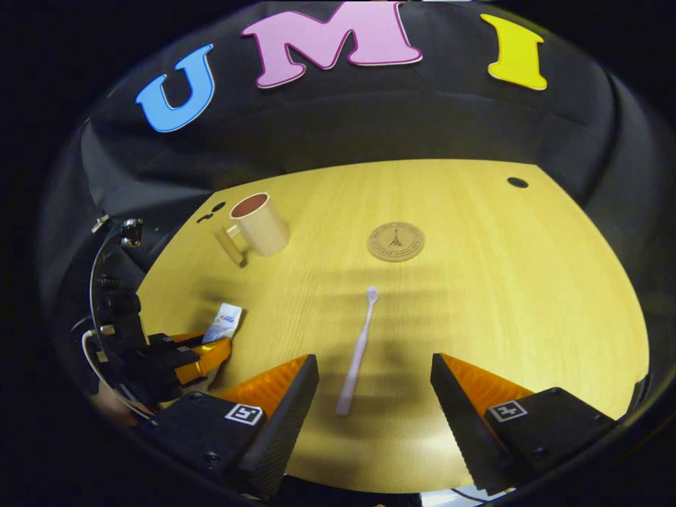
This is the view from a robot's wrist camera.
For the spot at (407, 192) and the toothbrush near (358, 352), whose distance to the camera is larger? spot at (407, 192)
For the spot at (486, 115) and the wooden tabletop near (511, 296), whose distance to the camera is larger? spot at (486, 115)
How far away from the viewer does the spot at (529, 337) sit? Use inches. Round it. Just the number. 7
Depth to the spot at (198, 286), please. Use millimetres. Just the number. 379
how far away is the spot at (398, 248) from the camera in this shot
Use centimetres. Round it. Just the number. 33
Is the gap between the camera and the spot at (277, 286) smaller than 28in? Yes.
